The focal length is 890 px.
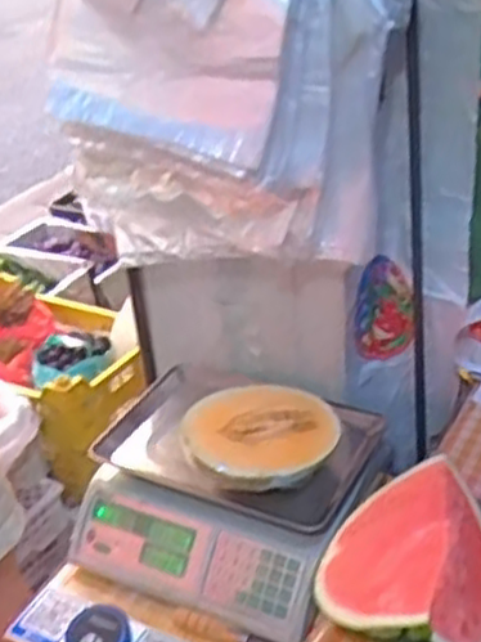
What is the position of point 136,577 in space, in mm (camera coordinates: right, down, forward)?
(-131, 323, 1109)

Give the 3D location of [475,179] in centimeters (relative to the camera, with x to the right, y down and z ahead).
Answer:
(30.7, -18.4, 119.1)

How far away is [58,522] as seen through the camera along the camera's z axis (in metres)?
1.633

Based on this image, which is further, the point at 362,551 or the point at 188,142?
the point at 188,142

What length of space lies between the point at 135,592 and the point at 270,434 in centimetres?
26.2

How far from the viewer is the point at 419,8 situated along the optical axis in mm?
1101

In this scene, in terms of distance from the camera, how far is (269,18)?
944mm

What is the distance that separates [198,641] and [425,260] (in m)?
0.588

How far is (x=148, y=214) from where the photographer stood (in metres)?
1.183

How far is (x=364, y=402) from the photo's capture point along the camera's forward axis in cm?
132.1

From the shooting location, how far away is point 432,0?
1.096m

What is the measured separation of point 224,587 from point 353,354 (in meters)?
0.404

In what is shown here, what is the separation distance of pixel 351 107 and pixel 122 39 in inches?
10.78

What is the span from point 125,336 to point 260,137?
0.828 metres

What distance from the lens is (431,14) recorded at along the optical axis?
43.37 inches

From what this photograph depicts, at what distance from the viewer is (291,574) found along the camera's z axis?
1028 mm

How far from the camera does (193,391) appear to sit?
4.258 feet

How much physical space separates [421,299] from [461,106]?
0.274m

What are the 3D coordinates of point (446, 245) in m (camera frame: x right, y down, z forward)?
(0.279, -0.101, 1.225)
